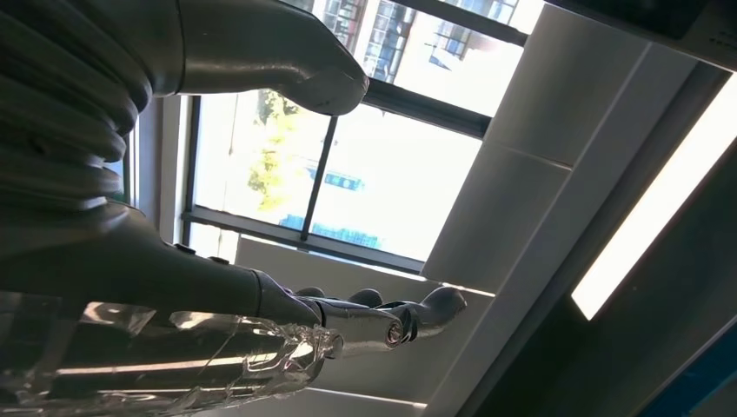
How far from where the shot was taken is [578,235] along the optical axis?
2041mm

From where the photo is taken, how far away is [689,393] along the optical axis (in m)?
1.135

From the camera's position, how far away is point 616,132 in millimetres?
1802

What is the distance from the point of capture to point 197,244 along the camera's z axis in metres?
2.237

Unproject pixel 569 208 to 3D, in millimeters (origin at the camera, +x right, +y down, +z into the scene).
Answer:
(1074, -26, 1978)

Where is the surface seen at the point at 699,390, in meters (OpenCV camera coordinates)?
(1.005, 0.536, 1.126)

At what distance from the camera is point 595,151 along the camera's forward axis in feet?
6.050

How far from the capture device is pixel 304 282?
2.280 metres

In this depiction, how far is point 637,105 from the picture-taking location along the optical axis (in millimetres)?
1746

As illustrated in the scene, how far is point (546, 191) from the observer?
1.988m

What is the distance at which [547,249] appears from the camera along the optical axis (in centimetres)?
209.1
